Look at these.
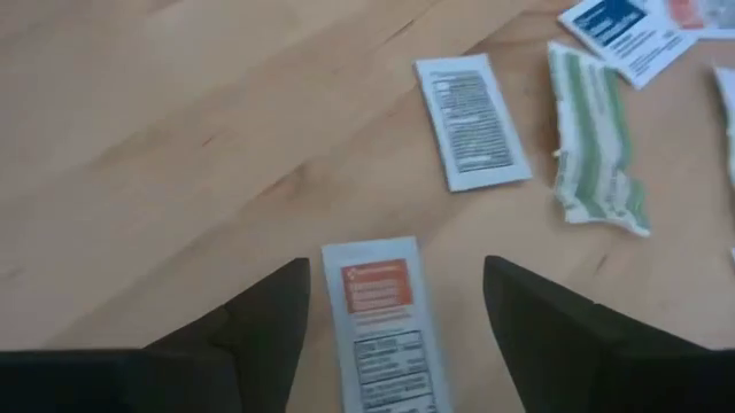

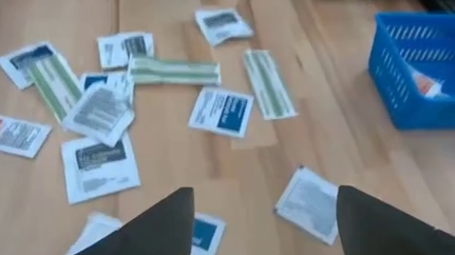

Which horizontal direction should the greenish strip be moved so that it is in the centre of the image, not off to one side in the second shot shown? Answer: right
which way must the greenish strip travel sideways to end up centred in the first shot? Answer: left
